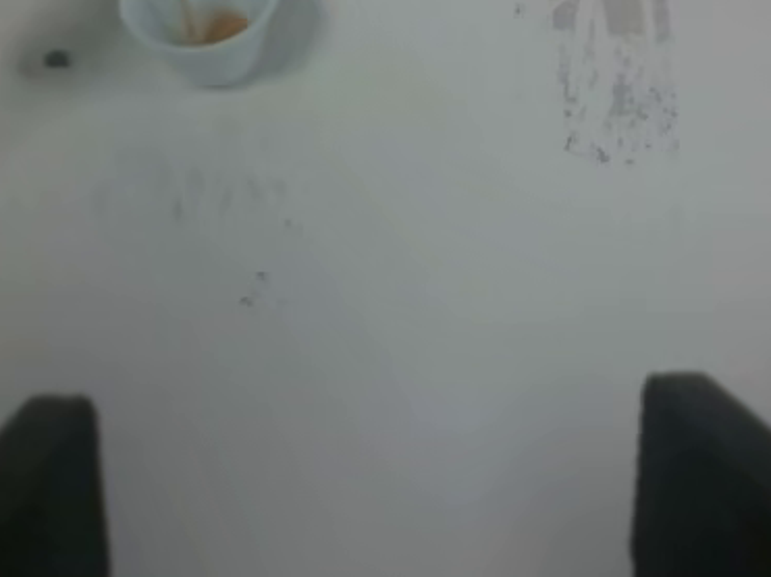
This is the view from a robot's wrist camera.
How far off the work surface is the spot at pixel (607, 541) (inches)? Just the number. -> 0.0
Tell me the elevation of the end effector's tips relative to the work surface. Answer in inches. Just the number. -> 10.0
